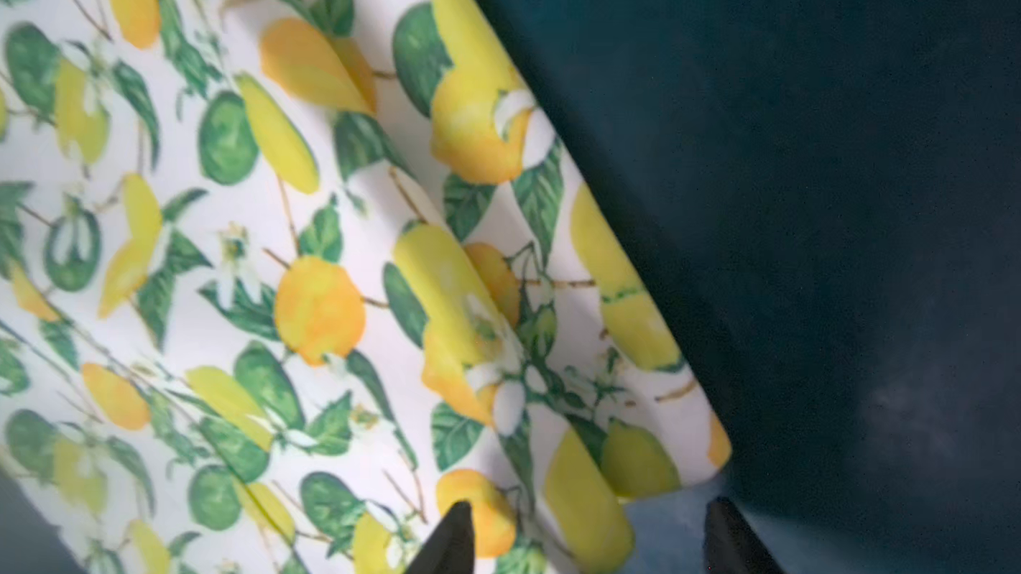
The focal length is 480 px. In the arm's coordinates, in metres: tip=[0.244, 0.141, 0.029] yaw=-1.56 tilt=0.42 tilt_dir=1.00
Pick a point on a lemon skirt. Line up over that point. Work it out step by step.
Lemon skirt: pixel (262, 289)
Going straight down, the gripper lands at: (576, 529)
Error right in the picture: about -0.079 m
Error up in the picture: about 0.037 m
Picture right, in the arm's axes = (cos(yaw), sin(yaw)) = (cos(-1.56), sin(-1.56)) = (0.011, -1.000)
Picture up, in the arm's axes = (-sin(yaw), cos(yaw)) = (1.000, 0.011)
Move = error right * picture right + error up * picture up = -0.079 * (0.011, -1.000) + 0.037 * (1.000, 0.011) = (0.036, 0.079) m
Goal = tip + move = (0.244, 0.141) + (0.036, 0.079) = (0.280, 0.220) m
Distance to move = sqrt(0.036^2 + 0.079^2) = 0.087 m
Lined up to begin with (within 0.02 m)? 0.087 >= 0.02, so no
